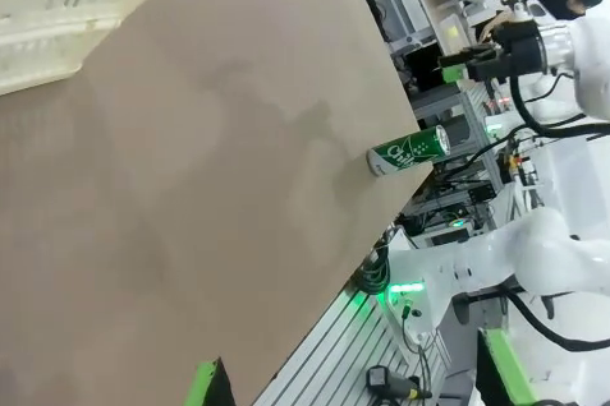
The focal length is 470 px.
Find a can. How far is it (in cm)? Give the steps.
Position in the image: (423, 146)
Endpoints: (368, 164), (446, 139)
Size in the image = √((446 - 368)² + (164 - 139)²) = 82 px
Physical size ≈ 14.0 cm
Depth = focal length × physical size / size in the image = 470 × 14.0 / 82 = 80.2 cm
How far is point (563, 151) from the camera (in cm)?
299.3
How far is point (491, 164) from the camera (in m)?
2.39
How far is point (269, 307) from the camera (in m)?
0.49
